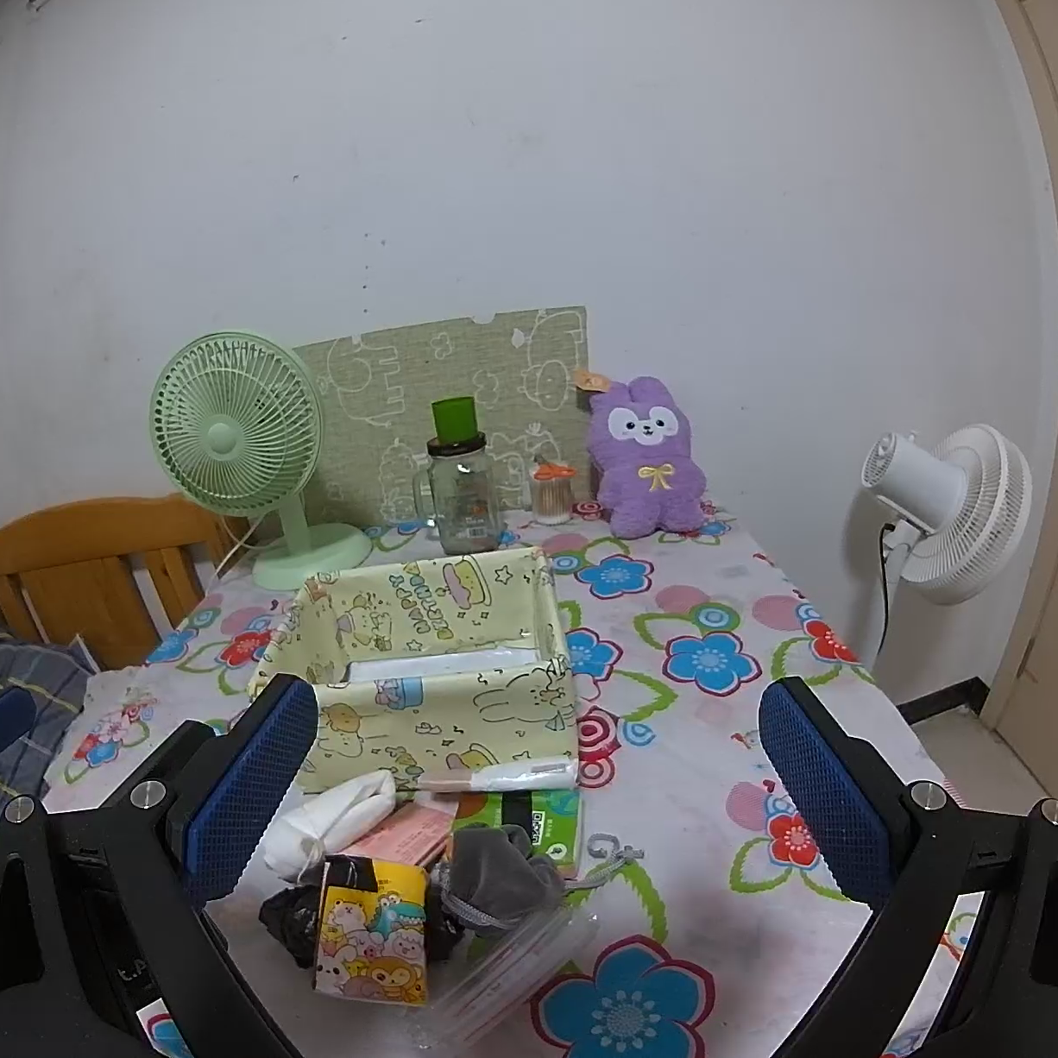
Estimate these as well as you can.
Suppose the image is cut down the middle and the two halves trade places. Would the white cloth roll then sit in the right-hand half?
yes
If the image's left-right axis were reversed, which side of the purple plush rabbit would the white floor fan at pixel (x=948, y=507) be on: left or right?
left
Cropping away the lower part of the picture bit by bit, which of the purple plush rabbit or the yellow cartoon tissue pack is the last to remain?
the purple plush rabbit
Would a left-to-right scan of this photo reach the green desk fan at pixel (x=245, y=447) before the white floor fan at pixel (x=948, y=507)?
yes
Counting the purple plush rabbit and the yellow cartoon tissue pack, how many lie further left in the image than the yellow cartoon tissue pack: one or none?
none
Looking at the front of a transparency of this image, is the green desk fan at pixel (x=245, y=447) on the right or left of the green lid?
left
